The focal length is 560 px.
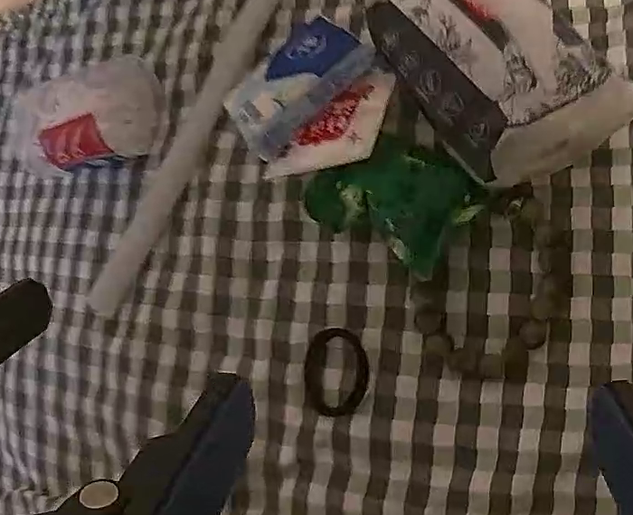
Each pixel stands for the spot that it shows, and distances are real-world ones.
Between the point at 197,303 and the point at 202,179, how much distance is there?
68 mm

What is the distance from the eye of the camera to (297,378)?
0.261m

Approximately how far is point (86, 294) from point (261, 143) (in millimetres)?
148

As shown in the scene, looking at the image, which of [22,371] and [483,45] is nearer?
[483,45]

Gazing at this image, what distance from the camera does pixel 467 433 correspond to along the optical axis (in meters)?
0.226

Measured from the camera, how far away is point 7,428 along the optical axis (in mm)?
328

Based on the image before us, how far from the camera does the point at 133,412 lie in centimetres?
29.0

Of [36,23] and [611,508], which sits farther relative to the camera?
[36,23]

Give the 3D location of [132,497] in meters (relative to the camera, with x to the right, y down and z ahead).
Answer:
(-0.031, 0.038, 0.081)

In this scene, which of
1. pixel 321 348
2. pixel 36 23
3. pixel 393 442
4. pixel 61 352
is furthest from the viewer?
pixel 36 23

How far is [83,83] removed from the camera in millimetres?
290

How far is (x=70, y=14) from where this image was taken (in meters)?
0.383

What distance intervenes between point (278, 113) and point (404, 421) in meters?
0.152

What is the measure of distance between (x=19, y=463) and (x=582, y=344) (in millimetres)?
351

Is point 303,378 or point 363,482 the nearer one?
point 363,482

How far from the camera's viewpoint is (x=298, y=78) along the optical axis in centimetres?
25.9

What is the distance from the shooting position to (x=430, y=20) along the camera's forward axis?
233 mm

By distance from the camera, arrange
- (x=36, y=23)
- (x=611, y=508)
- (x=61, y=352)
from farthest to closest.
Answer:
(x=36, y=23) > (x=61, y=352) > (x=611, y=508)

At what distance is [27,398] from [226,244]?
17.9 cm

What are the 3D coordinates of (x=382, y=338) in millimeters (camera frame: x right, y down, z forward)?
(29, 36, 249)

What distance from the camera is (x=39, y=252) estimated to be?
13.56 inches

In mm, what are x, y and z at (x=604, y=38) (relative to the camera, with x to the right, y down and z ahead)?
(136, -107, 229)

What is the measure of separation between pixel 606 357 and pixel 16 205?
0.384 metres
